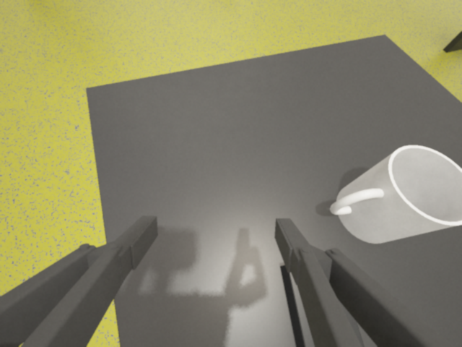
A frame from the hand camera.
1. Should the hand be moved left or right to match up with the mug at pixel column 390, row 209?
right
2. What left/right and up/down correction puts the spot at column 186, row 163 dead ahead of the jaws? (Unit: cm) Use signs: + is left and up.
(5.9, 1.4)
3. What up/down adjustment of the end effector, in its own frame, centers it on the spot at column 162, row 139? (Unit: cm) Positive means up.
4.8
